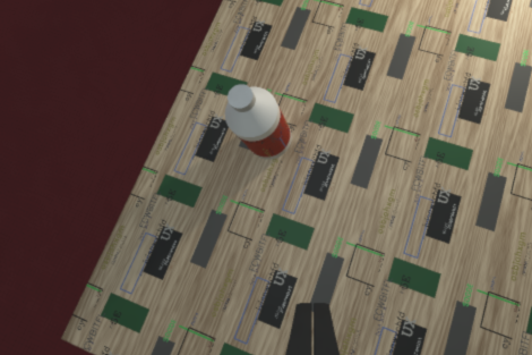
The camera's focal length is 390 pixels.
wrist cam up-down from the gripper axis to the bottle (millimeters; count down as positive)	-15
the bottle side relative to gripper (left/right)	left
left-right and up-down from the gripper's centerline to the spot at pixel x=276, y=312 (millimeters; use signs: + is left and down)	(50, 249)
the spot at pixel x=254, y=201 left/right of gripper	left
